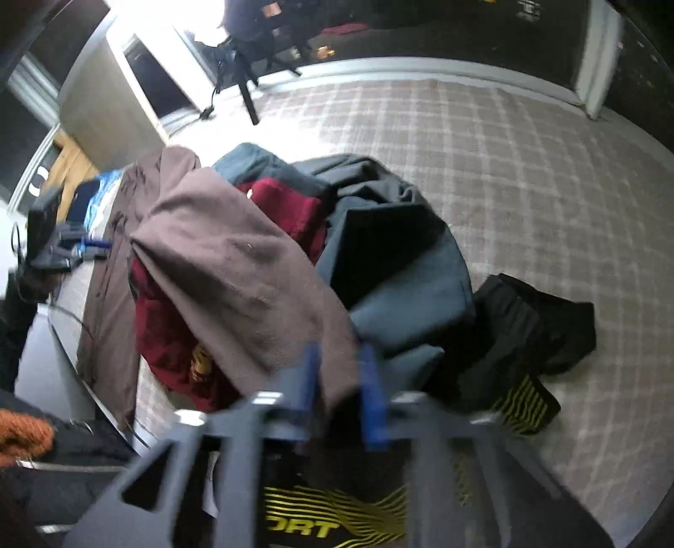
Prompt: Range to the cover at x=527, y=169? (in centimetres) Digits only.
Response: 24.0

Prompt: Range to pixel x=504, y=118? (in centimetres) Digits only.
Response: 27.2

Prompt: Range to pixel x=261, y=121? (in centimetres) Digits only.
Response: 39.9

Prompt: Range to pixel x=208, y=380? (in centimetres) Digits only.
Response: 20.2

